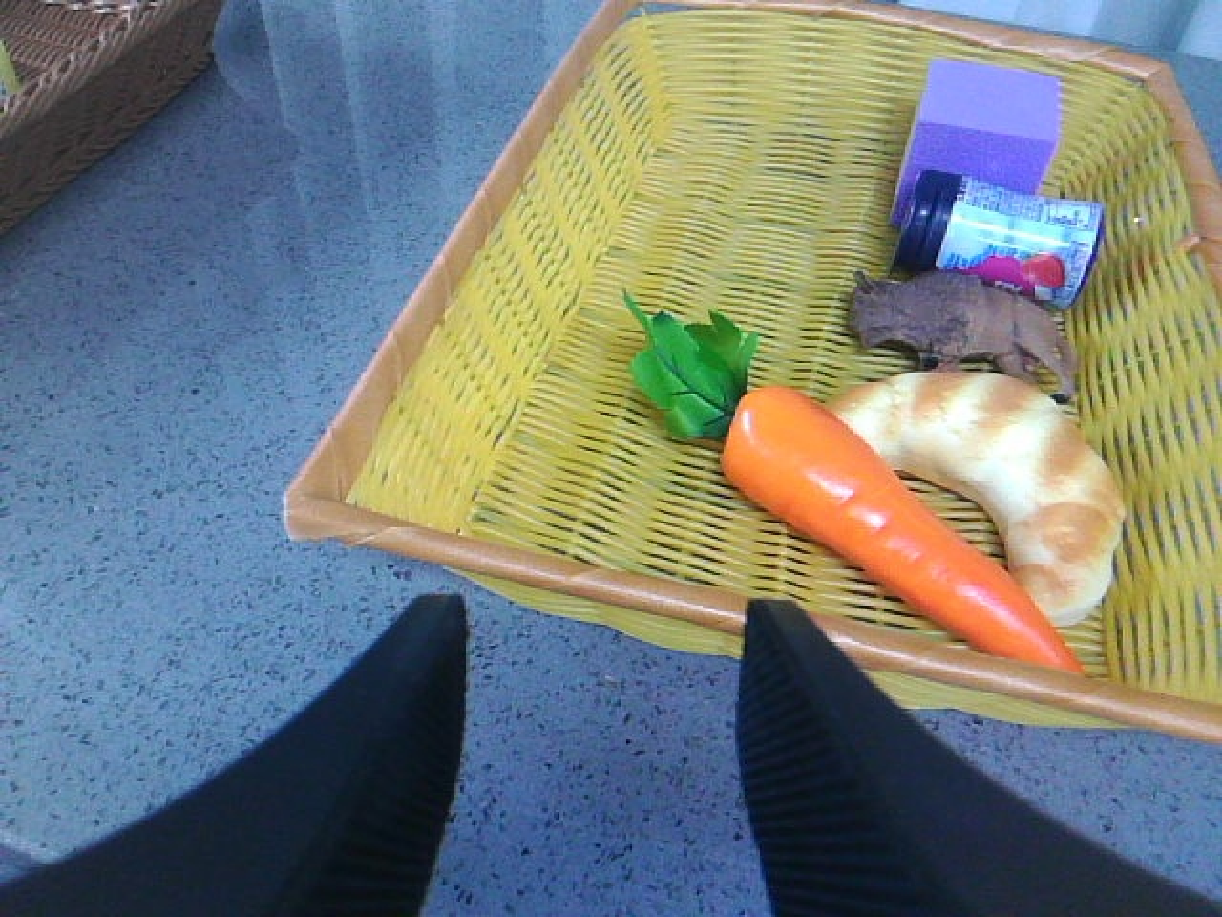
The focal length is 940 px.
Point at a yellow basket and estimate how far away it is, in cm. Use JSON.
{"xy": [518, 554], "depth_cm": 23.8}
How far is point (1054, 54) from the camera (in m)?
0.477
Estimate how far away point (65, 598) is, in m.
0.314
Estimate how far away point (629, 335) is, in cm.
39.7
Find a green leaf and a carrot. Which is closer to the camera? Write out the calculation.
Green leaf: at (688, 373), depth ≈ 34.5 cm
Carrot: at (879, 526), depth ≈ 30.3 cm
Compare the depths: 30.3 < 34.5
Closer to the camera: carrot
